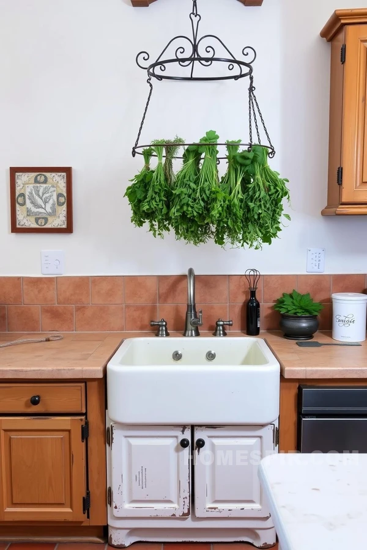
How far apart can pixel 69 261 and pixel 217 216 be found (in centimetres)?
96

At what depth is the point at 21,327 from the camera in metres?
2.41

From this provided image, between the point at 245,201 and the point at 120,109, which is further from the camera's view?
the point at 120,109

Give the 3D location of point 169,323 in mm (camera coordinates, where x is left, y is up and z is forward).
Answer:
(72, -243, 2391)

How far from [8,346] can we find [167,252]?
86 centimetres

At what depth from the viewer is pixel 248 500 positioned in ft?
6.06

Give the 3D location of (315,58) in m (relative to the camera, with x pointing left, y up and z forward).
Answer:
(-0.63, 1.04, 2.29)

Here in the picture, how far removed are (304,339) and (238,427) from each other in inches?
22.7

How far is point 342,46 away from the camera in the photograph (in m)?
2.05

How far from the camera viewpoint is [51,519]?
189 cm

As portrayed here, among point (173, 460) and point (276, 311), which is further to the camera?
point (276, 311)

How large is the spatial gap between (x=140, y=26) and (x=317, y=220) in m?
1.27

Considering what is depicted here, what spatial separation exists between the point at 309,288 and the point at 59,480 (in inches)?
56.1

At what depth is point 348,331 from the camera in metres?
2.15

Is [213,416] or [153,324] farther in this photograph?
[153,324]

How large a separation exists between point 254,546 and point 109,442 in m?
0.71

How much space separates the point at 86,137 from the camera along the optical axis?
2338mm

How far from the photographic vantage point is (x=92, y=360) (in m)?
1.88

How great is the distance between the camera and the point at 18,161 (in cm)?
235

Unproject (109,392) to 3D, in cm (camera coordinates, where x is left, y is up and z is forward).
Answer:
(28, -45, 181)

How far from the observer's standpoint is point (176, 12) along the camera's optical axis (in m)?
2.28
